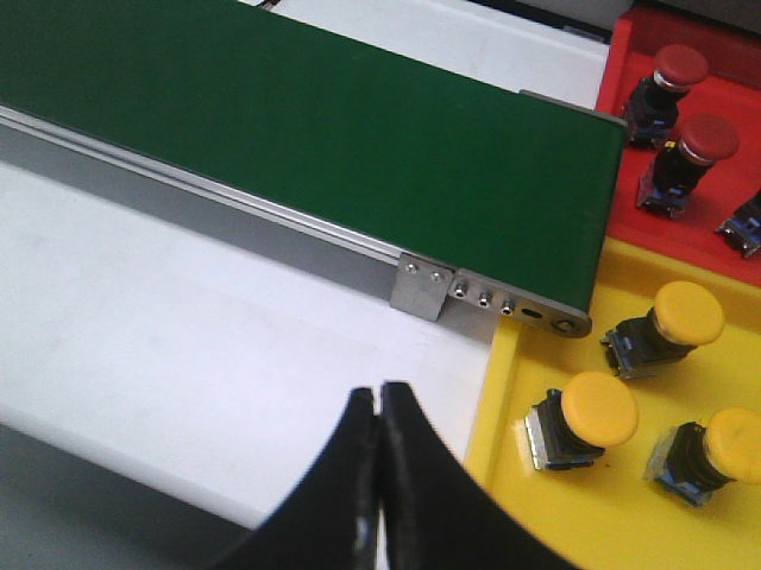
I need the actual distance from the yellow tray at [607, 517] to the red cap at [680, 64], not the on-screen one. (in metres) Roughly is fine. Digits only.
0.31

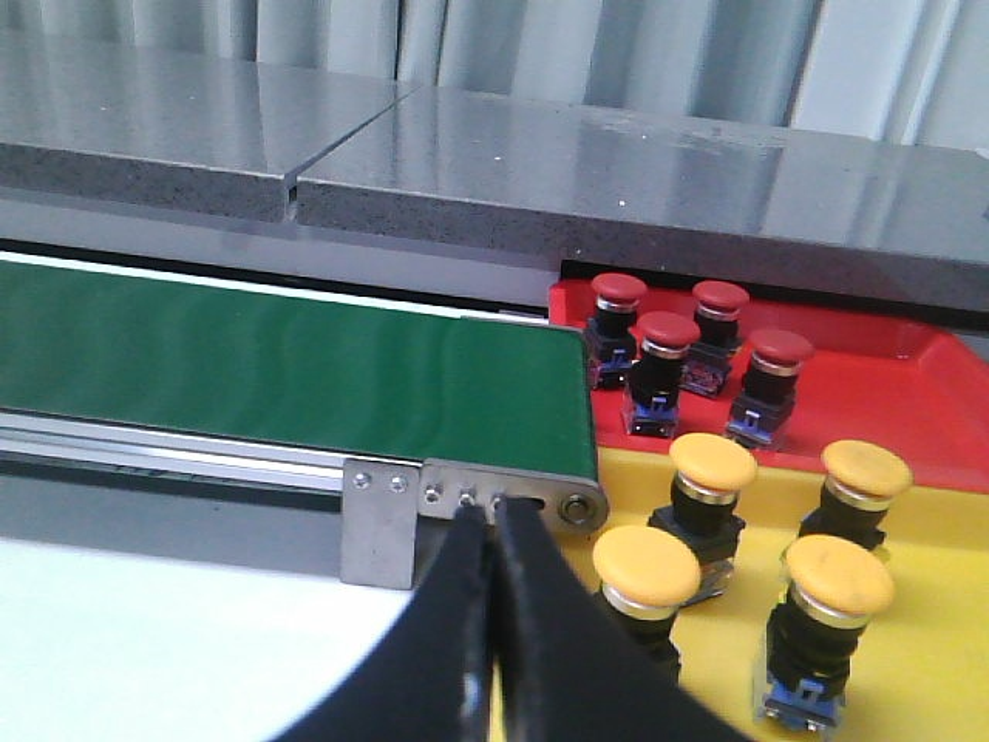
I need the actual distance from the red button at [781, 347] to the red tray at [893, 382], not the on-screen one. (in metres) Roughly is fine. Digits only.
0.21

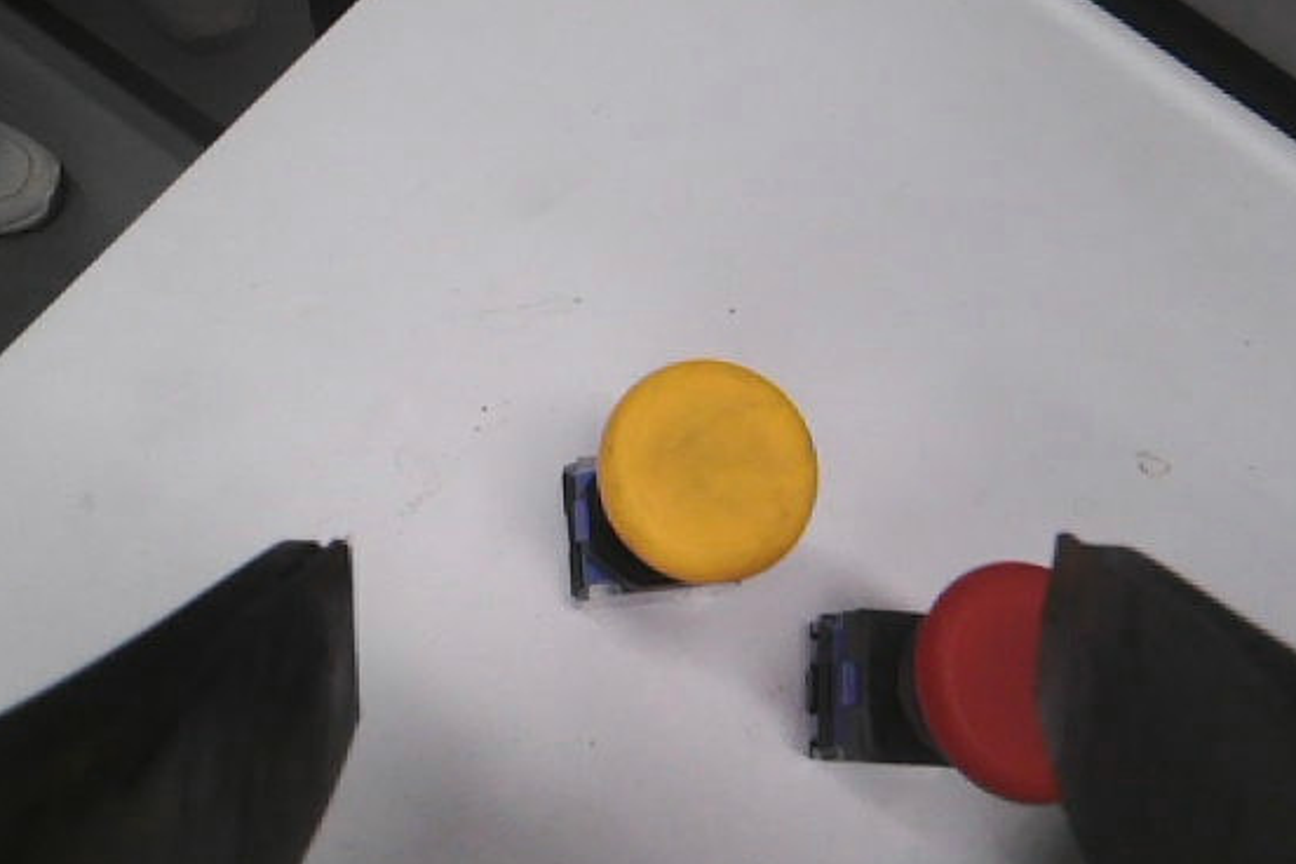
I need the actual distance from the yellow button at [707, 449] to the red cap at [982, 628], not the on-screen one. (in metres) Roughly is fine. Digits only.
0.06

